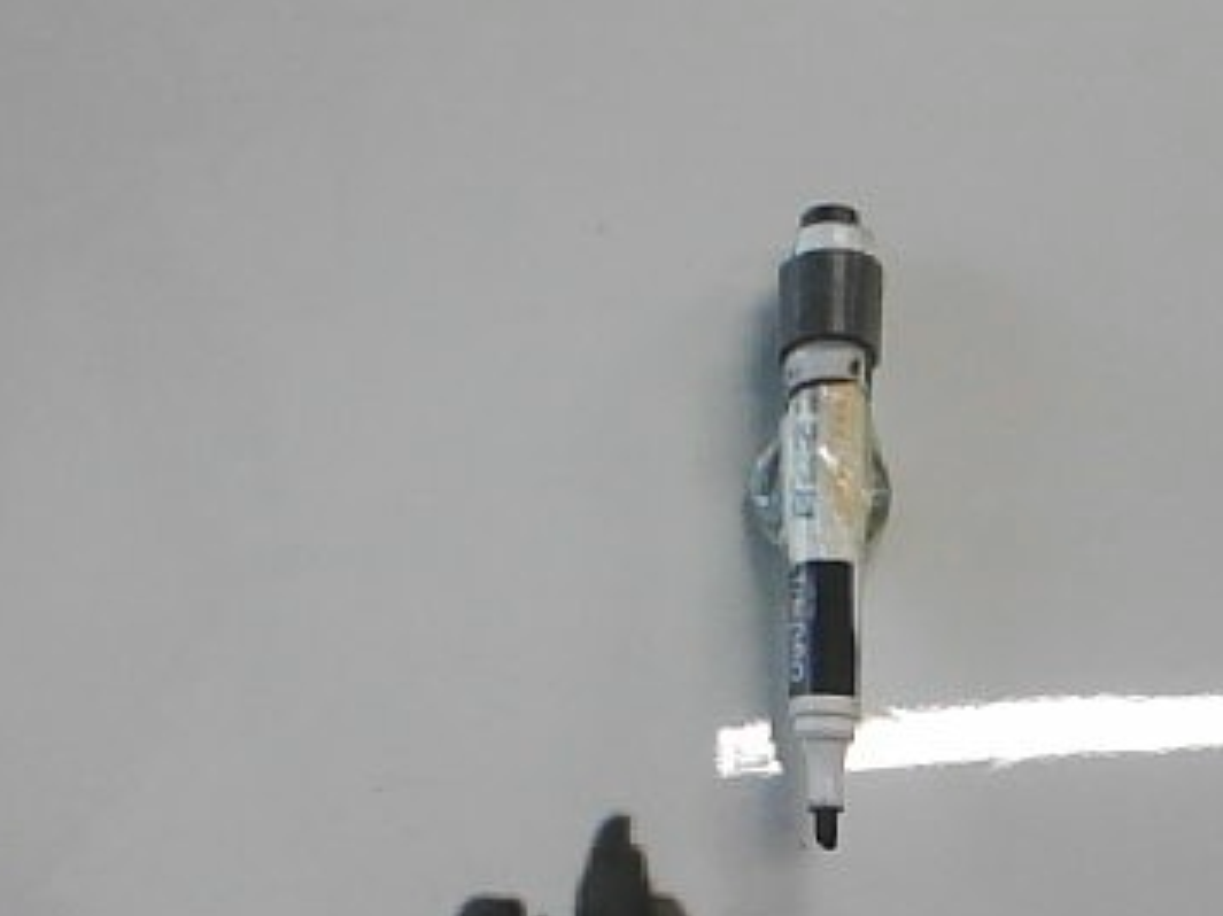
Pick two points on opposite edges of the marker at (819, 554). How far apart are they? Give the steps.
True span ≈ 13.5 cm
Edge pixels: (819, 204), (819, 841)
Span in pixels = 841 − 204 = 637 px
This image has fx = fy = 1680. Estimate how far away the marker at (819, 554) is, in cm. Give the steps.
Distance = focal length × true span / span in pixels = 1680 × 13.5 / 637 = 35.6 cm
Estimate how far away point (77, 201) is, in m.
0.385
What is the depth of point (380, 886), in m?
0.362
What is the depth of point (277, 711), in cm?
36.8
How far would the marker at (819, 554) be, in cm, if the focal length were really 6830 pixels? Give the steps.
Distance = focal length × true span / span in pixels = 6830 × 13.5 / 637 = 144.7 cm
